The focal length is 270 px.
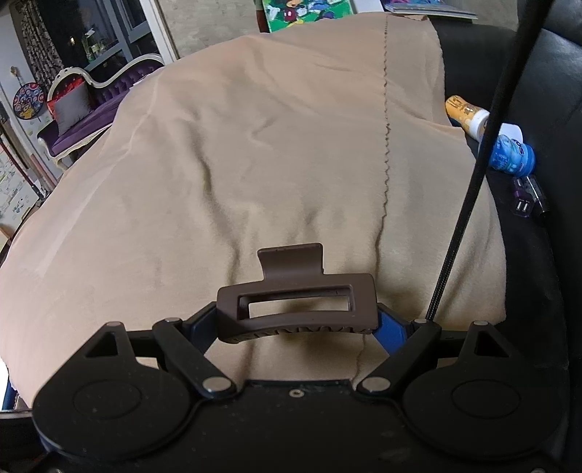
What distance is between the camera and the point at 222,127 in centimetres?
37.2

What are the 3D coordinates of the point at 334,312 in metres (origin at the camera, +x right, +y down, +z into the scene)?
(0.016, 0.031, 0.115)

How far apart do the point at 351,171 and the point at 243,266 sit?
0.145 metres

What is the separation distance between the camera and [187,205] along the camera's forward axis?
10.66 inches

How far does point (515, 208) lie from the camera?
0.215 metres

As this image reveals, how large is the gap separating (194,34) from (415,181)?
85.8 cm

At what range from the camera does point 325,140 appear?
311mm

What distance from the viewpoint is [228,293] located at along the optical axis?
126mm

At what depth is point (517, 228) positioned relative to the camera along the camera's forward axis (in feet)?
0.674

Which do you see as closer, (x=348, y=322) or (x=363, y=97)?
(x=348, y=322)

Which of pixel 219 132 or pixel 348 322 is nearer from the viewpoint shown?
pixel 348 322

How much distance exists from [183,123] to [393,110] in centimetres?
34.0

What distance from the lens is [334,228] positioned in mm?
224

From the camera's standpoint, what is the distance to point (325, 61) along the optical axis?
1.311 ft

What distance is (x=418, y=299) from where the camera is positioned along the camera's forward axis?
175mm

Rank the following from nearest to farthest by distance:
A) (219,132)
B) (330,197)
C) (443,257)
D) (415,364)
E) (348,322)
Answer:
(415,364), (348,322), (443,257), (330,197), (219,132)

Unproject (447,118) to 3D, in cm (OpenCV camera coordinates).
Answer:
(22.3, -18.5, 33.3)

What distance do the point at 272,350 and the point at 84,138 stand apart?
2.071 meters

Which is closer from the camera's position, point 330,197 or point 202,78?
point 330,197

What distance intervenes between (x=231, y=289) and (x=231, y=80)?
0.467 meters

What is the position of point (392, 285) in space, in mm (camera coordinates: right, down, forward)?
(68, 32, 185)

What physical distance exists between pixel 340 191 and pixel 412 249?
88 mm

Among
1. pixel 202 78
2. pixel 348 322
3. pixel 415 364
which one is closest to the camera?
pixel 415 364
